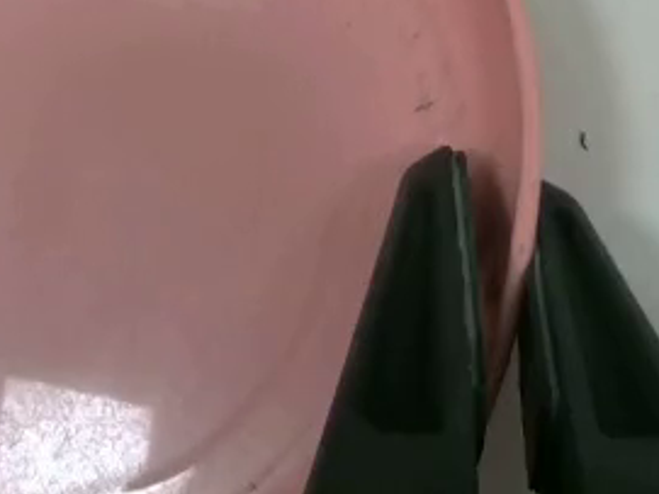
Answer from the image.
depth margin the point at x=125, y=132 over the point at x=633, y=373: 6.8 cm
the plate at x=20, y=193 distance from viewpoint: 15.2 cm
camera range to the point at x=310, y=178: 14.0 cm
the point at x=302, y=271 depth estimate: 13.8 cm
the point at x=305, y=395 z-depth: 13.3 cm
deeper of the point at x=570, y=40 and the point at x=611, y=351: the point at x=570, y=40
